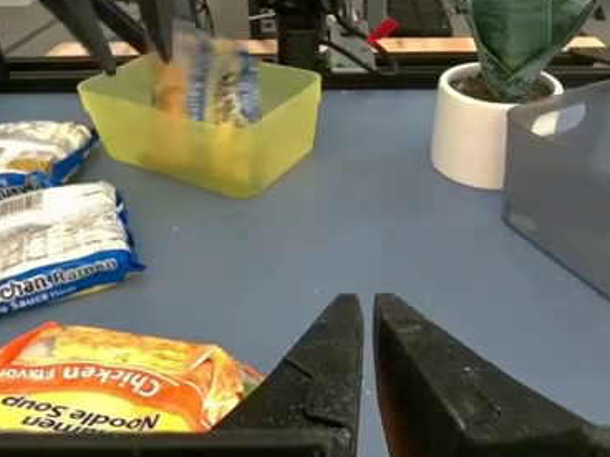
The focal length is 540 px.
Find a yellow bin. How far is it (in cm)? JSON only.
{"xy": [231, 159], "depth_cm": 41.9}
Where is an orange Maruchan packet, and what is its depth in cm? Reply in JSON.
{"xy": [80, 380], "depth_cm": 24.1}
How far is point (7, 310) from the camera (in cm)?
32.5
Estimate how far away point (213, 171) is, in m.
0.435
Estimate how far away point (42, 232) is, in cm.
35.5
